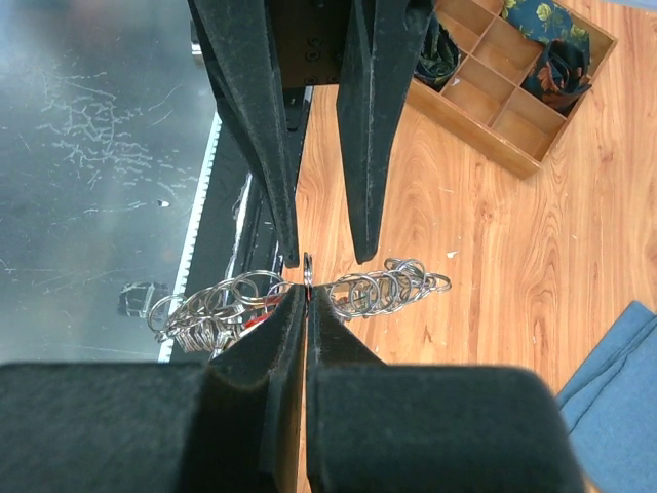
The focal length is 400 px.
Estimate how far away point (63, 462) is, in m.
0.029
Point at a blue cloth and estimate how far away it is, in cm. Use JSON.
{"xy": [608, 401], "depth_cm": 51.4}
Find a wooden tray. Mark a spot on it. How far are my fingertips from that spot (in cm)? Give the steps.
Where the fingertips would meet: at (308, 296), depth: about 14.9 cm
Wooden tray: at (485, 107), depth: about 60.1 cm
Ahead = object depth - fingertip depth = 60.1 - 14.9 = 45.2 cm
Right of the fingertips: about 24.8 cm
Down from the fingertips: about -22.6 cm
Distance = sqrt(ahead^2 + right^2 + down^2) = sqrt(45.2^2 + 24.8^2 + (-22.6)^2) = 56.3 cm
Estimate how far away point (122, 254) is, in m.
0.511
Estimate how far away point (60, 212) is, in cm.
51.3
